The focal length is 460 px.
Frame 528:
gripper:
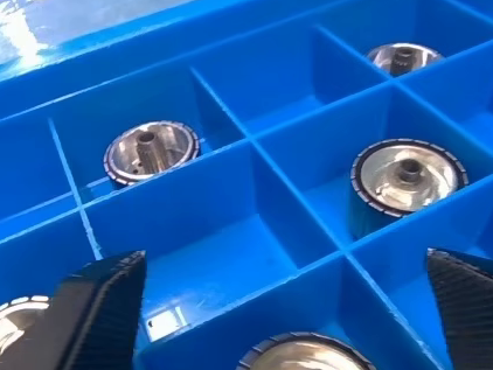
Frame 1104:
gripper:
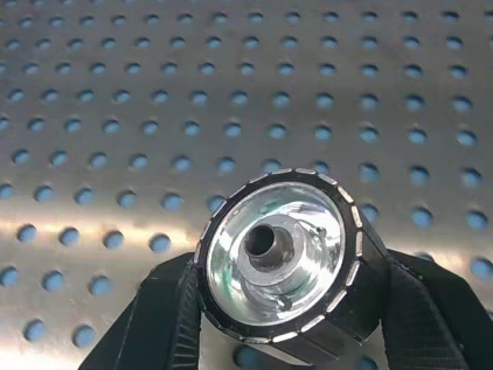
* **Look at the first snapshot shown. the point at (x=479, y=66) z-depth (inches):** 7
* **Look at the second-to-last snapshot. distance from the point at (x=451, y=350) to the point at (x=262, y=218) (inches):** 3
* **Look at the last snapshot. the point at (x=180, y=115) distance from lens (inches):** 7
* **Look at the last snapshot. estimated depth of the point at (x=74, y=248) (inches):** 6
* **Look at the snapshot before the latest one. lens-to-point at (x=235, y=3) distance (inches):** 7
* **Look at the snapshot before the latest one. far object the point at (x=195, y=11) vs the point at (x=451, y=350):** point at (x=195, y=11)
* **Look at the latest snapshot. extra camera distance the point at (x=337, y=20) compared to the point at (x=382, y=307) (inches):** 4
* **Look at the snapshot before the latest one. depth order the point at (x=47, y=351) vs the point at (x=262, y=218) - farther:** point at (x=262, y=218)
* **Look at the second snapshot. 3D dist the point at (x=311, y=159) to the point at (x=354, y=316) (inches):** 3
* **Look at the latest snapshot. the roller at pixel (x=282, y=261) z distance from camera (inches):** 4
